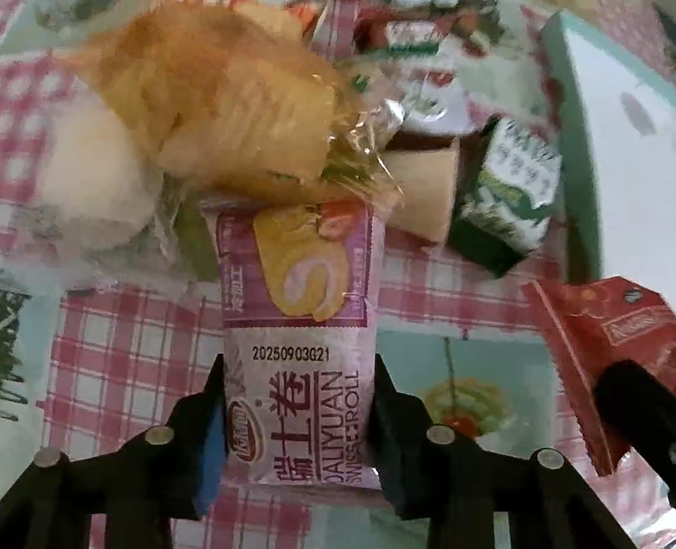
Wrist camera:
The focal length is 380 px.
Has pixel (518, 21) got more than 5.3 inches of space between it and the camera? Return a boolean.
True
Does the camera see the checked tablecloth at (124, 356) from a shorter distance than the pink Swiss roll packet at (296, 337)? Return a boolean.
False
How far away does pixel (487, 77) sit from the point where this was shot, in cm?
~19.3 centimeters
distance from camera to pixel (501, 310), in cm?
~17.3 centimeters
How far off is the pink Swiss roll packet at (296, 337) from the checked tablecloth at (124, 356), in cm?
~9.2 centimeters
